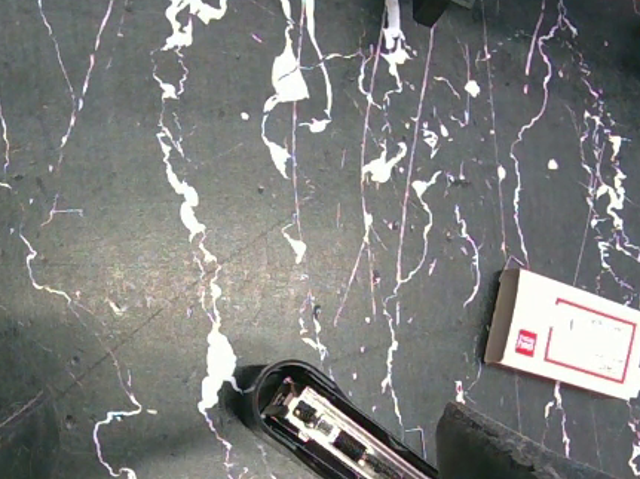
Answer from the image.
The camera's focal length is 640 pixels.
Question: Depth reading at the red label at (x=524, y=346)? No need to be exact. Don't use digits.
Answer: twenty-five centimetres

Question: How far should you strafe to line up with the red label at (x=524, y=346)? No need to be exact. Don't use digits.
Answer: right by eleven centimetres

